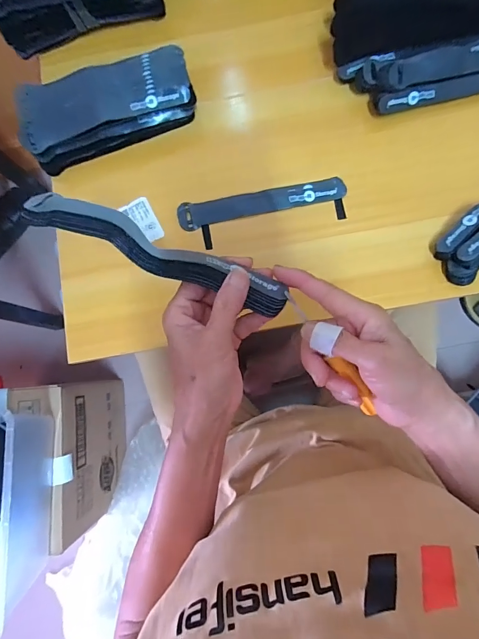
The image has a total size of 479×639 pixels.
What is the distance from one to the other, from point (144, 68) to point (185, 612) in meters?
0.512

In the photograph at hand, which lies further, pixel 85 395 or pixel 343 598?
pixel 85 395

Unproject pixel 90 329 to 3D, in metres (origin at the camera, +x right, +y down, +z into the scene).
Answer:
(-0.184, 0.013, 0.438)

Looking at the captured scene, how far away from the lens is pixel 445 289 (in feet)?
1.542

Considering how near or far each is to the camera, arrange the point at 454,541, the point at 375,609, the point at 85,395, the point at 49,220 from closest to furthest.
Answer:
the point at 375,609 < the point at 454,541 < the point at 49,220 < the point at 85,395

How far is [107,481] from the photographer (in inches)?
30.60

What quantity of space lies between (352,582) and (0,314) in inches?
30.37

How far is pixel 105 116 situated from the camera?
431 mm

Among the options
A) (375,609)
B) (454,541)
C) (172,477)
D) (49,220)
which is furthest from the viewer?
(172,477)

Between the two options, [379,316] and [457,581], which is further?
[379,316]

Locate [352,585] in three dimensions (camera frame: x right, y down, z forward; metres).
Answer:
(0.060, 0.141, 0.188)

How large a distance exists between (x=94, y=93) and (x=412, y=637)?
21.95 inches

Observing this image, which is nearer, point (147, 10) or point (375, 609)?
point (375, 609)

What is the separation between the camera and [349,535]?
0.725ft

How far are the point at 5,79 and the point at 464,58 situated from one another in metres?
0.875

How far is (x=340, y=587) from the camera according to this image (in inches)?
7.42

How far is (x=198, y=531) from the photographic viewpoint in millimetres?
289

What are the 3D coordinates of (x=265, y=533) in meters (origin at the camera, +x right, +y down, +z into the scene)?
(0.017, 0.142, 0.236)

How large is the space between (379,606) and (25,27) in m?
0.662

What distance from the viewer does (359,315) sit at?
25.8 centimetres

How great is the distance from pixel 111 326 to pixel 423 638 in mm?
405

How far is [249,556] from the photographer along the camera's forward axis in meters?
0.222

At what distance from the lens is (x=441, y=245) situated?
1.278 feet
